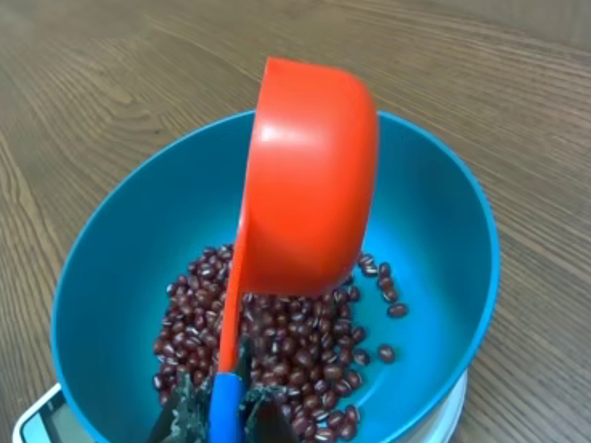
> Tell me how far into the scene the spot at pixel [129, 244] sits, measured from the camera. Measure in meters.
0.243 meters
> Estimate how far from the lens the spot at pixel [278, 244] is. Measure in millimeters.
118 millimeters
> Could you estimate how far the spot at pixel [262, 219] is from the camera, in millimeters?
116 millimeters
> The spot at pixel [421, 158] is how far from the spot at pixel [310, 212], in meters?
0.114 meters
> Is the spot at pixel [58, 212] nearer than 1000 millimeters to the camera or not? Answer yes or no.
Yes
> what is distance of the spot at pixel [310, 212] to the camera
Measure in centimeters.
11.7 centimeters
